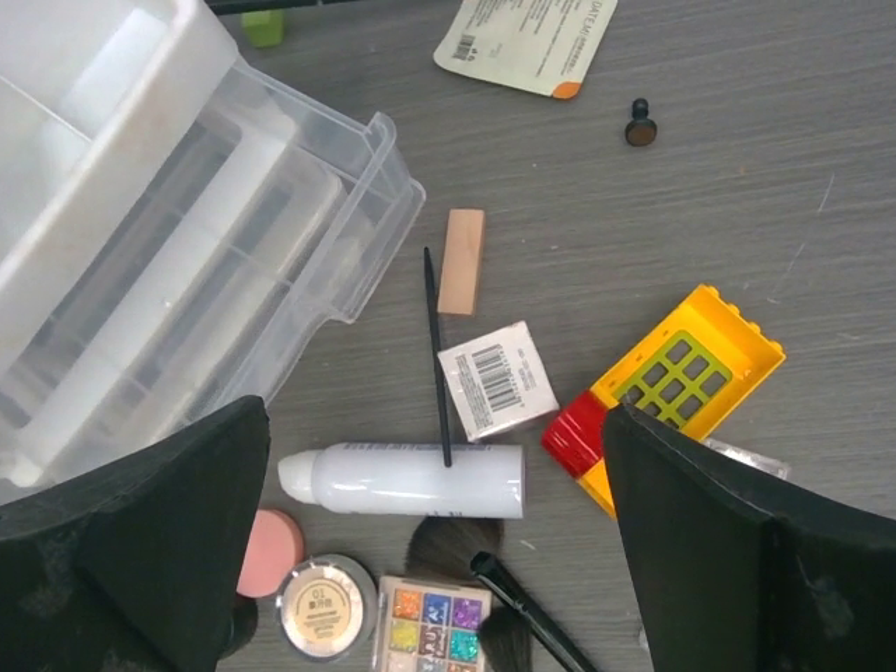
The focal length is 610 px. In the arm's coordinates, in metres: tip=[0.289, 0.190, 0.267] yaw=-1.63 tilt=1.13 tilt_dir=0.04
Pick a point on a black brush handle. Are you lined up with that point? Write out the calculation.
Black brush handle: at (487, 567)
Where the gripper would land if lowered straight down: (511, 461)
Error right in the picture ≈ -0.020 m
Error up in the picture ≈ -0.063 m
Picture right, in the arm's axes = (cos(yaw), sin(yaw)) = (cos(-1.63), sin(-1.63)) = (-0.059, -0.998)
Picture up, in the arm's axes = (-sin(yaw), cos(yaw)) = (0.998, -0.059)
Move = error right * picture right + error up * picture up = -0.020 * (-0.059, -0.998) + (-0.063) * (0.998, -0.059) = (-0.062, 0.024) m
New position = tip + move = (0.289, 0.190) + (-0.062, 0.024) = (0.227, 0.214) m
Distance to move = sqrt((-0.062)^2 + 0.024^2) = 0.066 m
Lined up (within 0.02 m)? 0.066 >= 0.02, so no
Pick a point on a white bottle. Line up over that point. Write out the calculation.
White bottle: at (350, 476)
Where the gripper would land if lowered straight down: (511, 461)
Error right in the picture ≈ -0.098 m
Error up in the picture ≈ -0.008 m
Picture right, in the arm's axes = (cos(yaw), sin(yaw)) = (cos(-1.63), sin(-1.63)) = (-0.059, -0.998)
Picture up, in the arm's axes = (-sin(yaw), cos(yaw)) = (0.998, -0.059)
Move = error right * picture right + error up * picture up = -0.098 * (-0.059, -0.998) + (-0.008) * (0.998, -0.059) = (-0.002, 0.098) m
New position = tip + move = (0.289, 0.190) + (-0.002, 0.098) = (0.287, 0.288) m
Distance to move = sqrt((-0.002)^2 + 0.098^2) = 0.098 m
Lined up before the move (within 0.02 m)? 0.098 >= 0.02, so no
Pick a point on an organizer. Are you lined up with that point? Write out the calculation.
Organizer: at (53, 209)
Where the gripper would land if lowered straight down: (511, 461)
Error right in the picture ≈ -0.160 m
Error up in the picture ≈ 0.089 m
Picture right, in the arm's axes = (cos(yaw), sin(yaw)) = (cos(-1.63), sin(-1.63)) = (-0.059, -0.998)
Picture up, in the arm's axes = (-sin(yaw), cos(yaw)) = (0.998, -0.059)
Move = error right * picture right + error up * picture up = -0.160 * (-0.059, -0.998) + 0.089 * (0.998, -0.059) = (0.098, 0.154) m
New position = tip + move = (0.289, 0.190) + (0.098, 0.154) = (0.387, 0.344) m
Distance to move = sqrt(0.098^2 + 0.154^2) = 0.183 m
Lined up (within 0.02 m)? 0.183 >= 0.02, so no
